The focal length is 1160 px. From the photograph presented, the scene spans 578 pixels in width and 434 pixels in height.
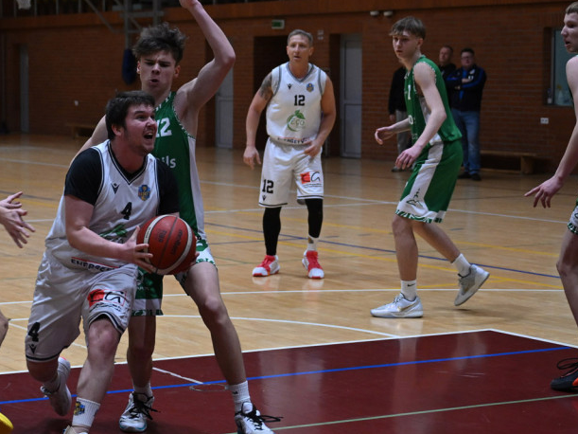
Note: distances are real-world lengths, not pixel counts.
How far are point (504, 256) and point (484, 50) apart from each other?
31.8ft

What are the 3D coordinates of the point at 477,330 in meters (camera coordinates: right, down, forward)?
(1.14, 0.68, 7.14)

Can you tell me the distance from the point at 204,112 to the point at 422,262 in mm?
15132

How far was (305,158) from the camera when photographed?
921 cm

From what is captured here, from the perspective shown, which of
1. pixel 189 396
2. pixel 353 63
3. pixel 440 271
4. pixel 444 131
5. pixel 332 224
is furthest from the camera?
pixel 353 63

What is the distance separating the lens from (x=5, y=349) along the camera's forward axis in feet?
21.0

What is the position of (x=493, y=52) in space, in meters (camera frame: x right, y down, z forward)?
(3.32, -2.68, 19.12)

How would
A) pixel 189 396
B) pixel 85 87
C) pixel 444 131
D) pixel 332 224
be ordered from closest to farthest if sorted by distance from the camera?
pixel 189 396
pixel 444 131
pixel 332 224
pixel 85 87

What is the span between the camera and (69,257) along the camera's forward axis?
15.2 feet

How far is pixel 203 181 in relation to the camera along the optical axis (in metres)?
16.8

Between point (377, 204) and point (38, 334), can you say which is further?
point (377, 204)

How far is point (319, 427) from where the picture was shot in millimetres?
4970

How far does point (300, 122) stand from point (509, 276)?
2014mm

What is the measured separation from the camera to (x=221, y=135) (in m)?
24.9

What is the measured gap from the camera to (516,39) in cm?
1876

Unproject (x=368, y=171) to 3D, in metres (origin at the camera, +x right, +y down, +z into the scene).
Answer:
(1.29, -0.75, 18.96)

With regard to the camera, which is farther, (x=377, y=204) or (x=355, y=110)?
(x=355, y=110)

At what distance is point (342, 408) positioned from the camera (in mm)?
5281

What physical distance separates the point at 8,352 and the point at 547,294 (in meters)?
3.93

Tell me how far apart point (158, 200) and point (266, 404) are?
1172 millimetres

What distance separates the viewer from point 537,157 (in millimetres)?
18412

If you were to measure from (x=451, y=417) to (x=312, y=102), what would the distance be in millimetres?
4369

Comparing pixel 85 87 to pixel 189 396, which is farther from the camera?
pixel 85 87
